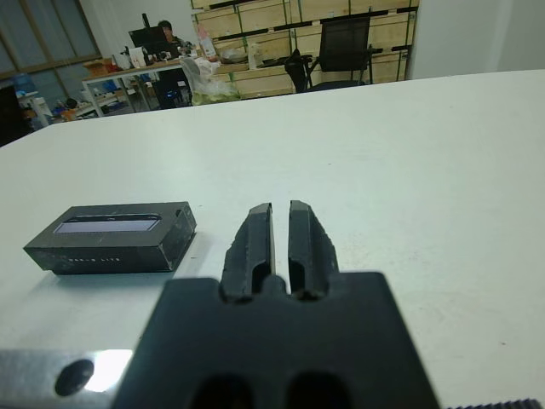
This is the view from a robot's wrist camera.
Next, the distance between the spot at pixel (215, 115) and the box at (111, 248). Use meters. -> I'd say 0.458 meters.
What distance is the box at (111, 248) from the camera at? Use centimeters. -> Estimated at 17.9 centimeters.
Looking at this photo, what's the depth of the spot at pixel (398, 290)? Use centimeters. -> 15.1 centimeters from the camera.
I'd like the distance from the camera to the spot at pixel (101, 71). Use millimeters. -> Somewhere near 2966 millimeters.
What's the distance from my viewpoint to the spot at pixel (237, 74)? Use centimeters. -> Estimated at 247.3 centimeters.
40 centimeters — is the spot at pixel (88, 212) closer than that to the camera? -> Yes
